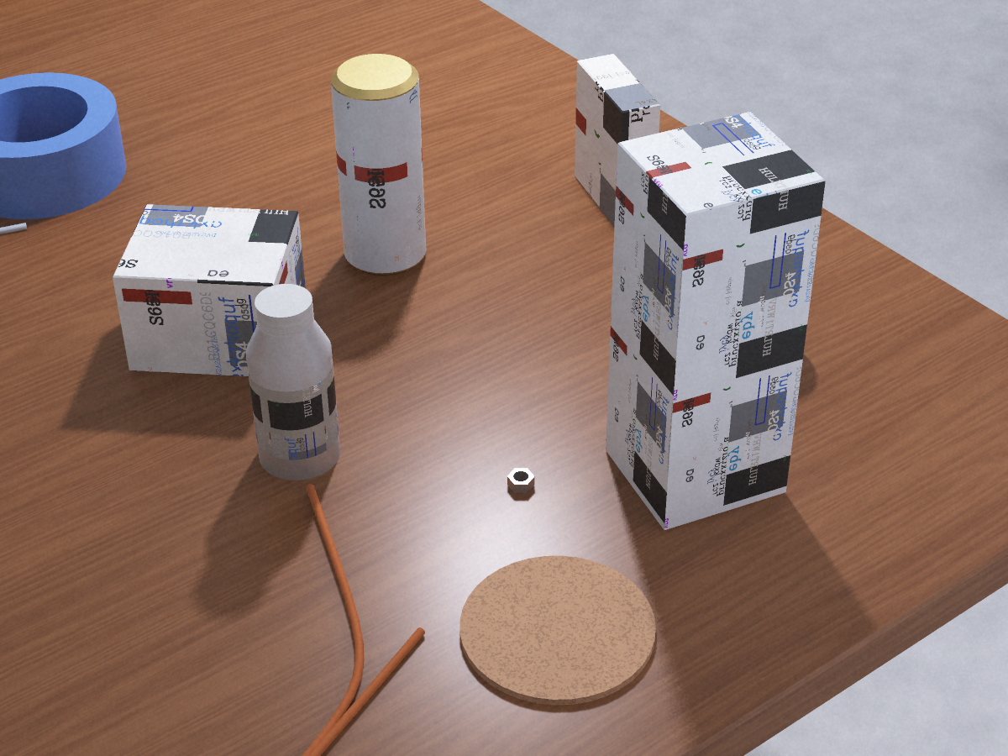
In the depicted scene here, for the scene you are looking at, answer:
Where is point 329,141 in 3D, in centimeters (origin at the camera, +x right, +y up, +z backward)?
(-12.4, 16.9, -123.9)

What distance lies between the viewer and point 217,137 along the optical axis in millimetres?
1244

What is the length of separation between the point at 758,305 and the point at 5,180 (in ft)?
1.799

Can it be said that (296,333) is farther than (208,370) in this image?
No

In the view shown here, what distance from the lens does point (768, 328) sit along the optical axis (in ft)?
2.830

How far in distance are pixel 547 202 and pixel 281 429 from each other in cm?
31.8

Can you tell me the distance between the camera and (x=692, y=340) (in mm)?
846

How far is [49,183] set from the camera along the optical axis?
1148 mm

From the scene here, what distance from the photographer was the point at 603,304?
1.082 metres

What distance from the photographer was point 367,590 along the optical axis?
0.889 metres

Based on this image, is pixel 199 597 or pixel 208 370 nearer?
pixel 199 597

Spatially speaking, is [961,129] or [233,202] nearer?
[233,202]

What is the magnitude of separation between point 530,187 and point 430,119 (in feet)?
0.385

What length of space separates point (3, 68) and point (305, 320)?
54.7 cm

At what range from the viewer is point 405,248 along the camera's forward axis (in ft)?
3.592

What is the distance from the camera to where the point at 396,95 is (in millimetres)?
1027

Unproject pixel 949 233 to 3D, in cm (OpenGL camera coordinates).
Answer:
(60.1, 19.4, -233.8)

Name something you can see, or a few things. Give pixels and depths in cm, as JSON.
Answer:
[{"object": "can", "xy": [380, 163], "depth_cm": 105.1}, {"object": "box", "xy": [709, 314], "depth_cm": 84.1}]
